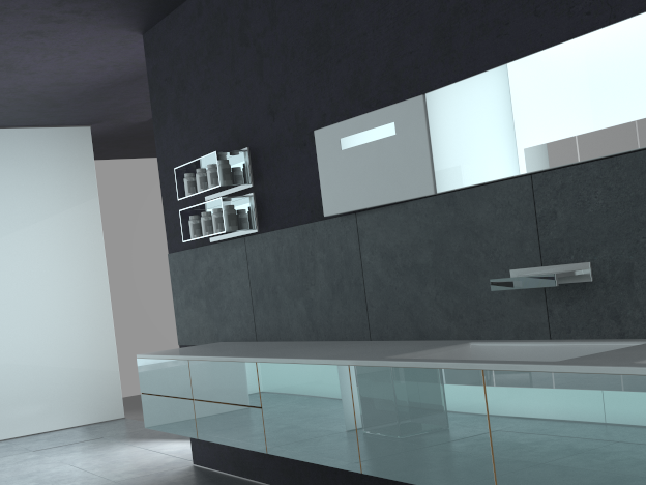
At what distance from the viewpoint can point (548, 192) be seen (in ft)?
14.2

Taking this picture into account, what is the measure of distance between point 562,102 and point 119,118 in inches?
324

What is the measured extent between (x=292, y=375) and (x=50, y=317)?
275 inches

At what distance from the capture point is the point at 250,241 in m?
6.68

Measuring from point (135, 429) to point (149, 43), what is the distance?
4.67 meters

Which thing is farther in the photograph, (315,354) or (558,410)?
(315,354)

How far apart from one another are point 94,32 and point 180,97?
1.01 metres

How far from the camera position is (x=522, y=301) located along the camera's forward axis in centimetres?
450

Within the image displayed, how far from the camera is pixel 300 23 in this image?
594cm

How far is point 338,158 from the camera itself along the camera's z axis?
5.52 m

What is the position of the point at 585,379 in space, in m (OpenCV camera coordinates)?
(0.92, 0.48, 3.28)

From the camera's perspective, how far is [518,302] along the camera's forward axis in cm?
452

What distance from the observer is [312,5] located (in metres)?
5.82

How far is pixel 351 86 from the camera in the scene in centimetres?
554

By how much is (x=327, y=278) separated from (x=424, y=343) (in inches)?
44.2

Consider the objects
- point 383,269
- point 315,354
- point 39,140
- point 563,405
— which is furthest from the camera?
point 39,140

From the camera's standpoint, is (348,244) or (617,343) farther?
(348,244)

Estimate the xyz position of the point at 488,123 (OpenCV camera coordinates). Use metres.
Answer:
(0.80, -0.57, 4.58)

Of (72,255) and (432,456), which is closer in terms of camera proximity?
(432,456)

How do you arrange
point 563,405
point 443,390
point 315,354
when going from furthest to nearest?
1. point 315,354
2. point 443,390
3. point 563,405

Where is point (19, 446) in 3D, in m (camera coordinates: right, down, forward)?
(-3.44, 2.30, 10.09)

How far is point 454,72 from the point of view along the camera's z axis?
4799mm

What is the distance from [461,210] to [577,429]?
1.71 meters
